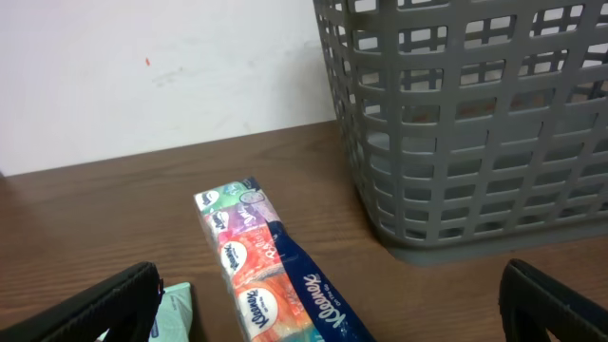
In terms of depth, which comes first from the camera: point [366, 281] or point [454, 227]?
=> That would be point [454, 227].
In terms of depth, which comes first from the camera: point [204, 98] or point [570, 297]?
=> That would be point [570, 297].
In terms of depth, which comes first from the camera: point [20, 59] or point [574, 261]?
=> That would be point [574, 261].
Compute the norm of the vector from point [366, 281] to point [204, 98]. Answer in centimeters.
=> Around 44.9 centimeters, point to point.
